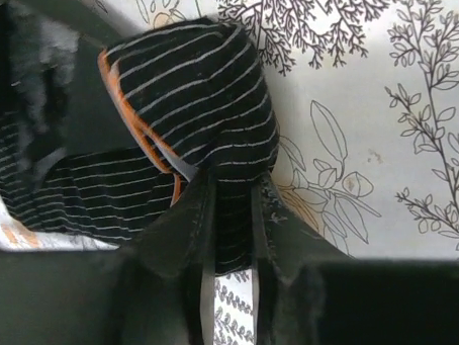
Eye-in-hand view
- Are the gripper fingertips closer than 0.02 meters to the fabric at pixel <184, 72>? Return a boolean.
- False
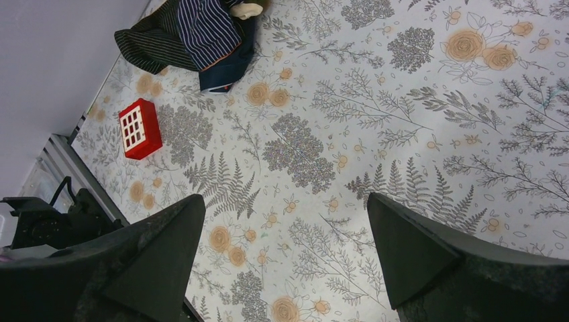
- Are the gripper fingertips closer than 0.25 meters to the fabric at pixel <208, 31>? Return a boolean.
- False
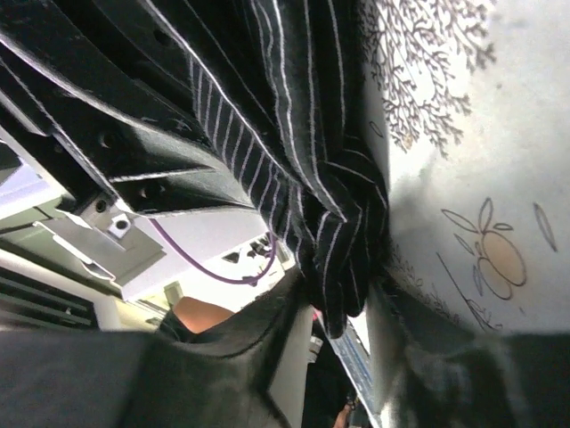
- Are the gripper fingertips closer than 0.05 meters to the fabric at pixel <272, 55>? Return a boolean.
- False
